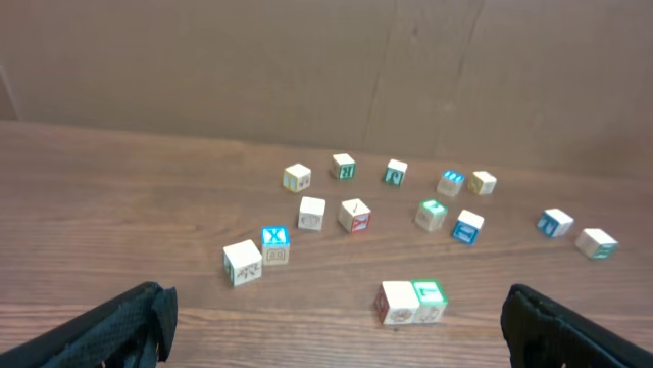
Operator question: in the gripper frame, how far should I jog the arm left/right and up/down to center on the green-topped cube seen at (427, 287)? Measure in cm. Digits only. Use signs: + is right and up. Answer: [10.0, -16.6]
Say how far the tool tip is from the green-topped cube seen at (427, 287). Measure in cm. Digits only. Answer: 26.7
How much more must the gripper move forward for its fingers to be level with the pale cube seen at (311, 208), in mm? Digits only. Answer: 295
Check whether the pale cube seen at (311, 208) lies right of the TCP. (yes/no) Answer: No.
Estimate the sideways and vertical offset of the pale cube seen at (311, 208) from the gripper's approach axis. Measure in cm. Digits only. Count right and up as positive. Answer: [-2.0, -13.9]
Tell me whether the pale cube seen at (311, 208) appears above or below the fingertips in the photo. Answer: Above.
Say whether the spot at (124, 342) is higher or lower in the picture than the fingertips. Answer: Lower.
